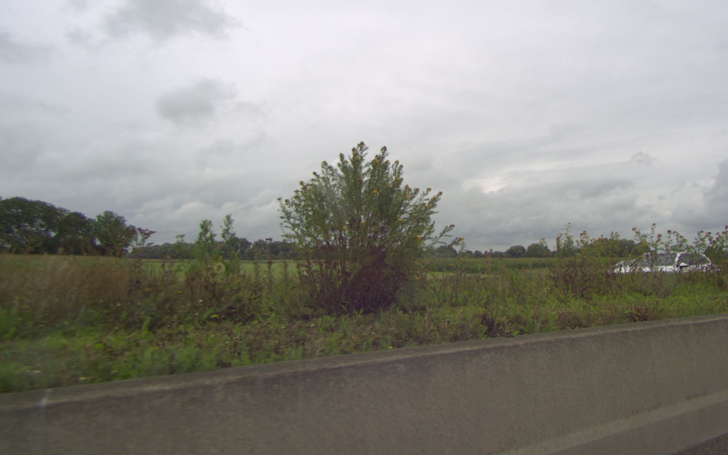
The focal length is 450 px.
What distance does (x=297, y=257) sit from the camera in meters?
4.68

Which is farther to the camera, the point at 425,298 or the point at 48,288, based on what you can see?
the point at 425,298

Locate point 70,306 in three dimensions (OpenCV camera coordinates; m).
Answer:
(-2.15, 0.56, 3.39)

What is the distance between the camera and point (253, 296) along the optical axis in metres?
4.23

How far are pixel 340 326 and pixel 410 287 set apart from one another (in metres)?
2.01

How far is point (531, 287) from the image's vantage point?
561 cm

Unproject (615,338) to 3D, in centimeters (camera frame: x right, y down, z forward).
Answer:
(187, 79, 317)

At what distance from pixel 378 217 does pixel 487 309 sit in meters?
1.38

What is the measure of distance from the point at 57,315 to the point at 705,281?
8.96m

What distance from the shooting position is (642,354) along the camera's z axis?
3.27m

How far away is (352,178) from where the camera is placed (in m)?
4.90

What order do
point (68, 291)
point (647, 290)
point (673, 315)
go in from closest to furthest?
point (68, 291) → point (673, 315) → point (647, 290)

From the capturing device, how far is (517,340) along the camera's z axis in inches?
105

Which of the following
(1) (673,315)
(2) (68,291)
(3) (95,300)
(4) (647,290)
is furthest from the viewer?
(4) (647,290)

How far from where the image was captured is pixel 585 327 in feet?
10.2

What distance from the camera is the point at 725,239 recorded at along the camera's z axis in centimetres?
742

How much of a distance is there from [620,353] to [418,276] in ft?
6.49

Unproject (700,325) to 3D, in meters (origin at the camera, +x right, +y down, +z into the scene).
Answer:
(2.98, 0.83, 3.74)

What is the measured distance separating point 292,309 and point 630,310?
10.6 feet

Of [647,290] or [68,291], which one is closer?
[68,291]

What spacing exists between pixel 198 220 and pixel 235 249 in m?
0.37

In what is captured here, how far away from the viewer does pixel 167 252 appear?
3.68m

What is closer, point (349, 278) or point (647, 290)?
point (349, 278)
